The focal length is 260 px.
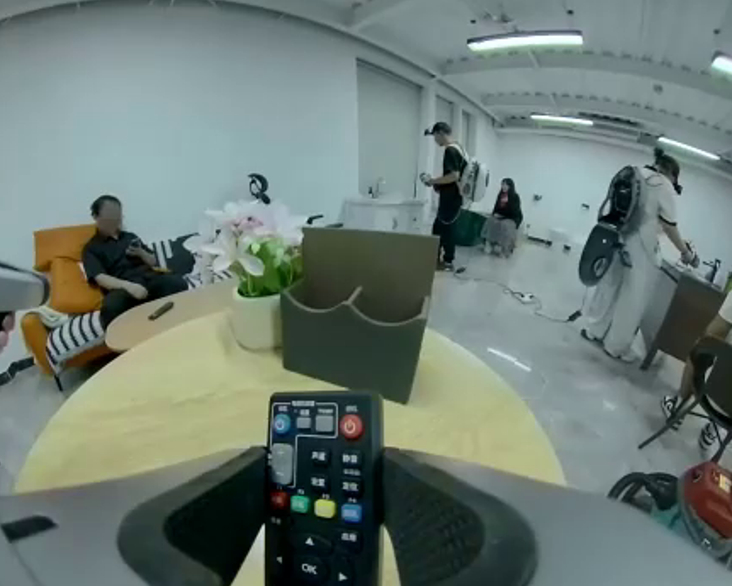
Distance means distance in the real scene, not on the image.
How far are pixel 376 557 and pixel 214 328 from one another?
0.407 meters

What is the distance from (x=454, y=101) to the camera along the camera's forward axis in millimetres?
4110

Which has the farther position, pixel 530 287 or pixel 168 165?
pixel 530 287

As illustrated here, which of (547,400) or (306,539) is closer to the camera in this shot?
(306,539)

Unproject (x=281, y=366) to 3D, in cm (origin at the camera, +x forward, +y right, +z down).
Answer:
(31.0, -10.9, 9.4)

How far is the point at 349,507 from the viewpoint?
0.079m

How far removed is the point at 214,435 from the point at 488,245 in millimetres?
4647

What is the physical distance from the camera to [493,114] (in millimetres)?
4794

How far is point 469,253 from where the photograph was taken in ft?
13.236

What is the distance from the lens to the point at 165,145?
1.543m

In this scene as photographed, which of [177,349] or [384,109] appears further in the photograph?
[384,109]

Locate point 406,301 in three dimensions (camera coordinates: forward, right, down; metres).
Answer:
(0.290, 0.046, 0.009)

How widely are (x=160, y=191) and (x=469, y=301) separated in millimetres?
2848

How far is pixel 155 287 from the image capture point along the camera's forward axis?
1265mm

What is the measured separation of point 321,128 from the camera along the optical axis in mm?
2501

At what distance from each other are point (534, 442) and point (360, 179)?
3.460m

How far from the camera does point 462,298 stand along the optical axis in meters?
2.451
